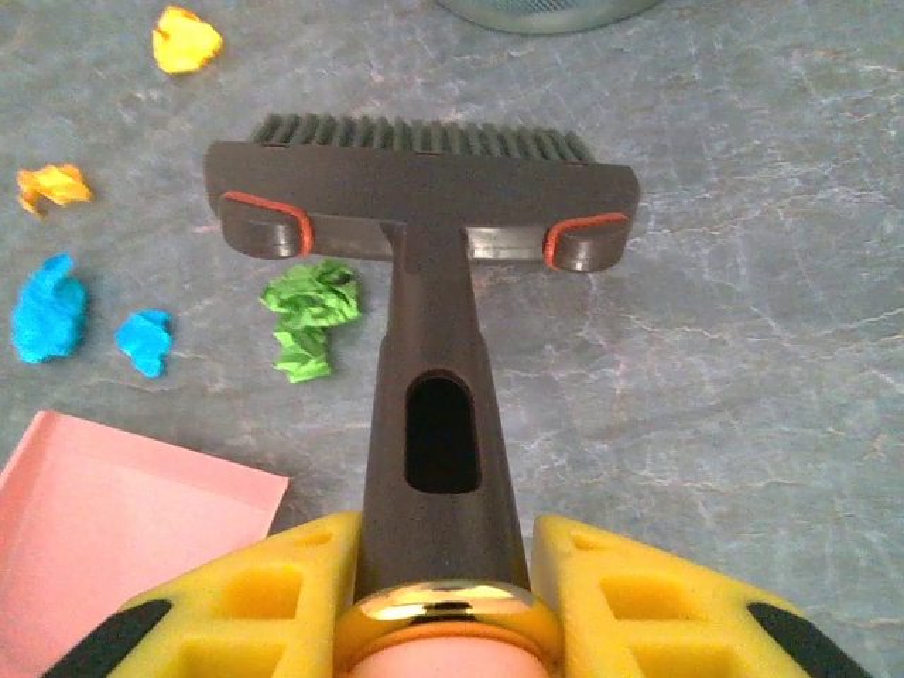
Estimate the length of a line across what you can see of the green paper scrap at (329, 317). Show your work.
Physical size ~ 4.4 cm
Edge pixels: (275, 328), (359, 312)
Size in pixels = sqrt((359 - 275)**2 + (328 - 312)**2) = 86 px
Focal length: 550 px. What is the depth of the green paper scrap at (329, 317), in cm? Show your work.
Depth = focal length * physical size / size in pixels = 550 * 4.4 / 86 = 28.1 cm
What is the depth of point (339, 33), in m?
0.350
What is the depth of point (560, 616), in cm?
6.8
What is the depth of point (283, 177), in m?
0.167
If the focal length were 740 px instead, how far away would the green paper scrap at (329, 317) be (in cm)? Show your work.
Depth = focal length * physical size / size in pixels = 740 * 4.4 / 86 = 37.9 cm
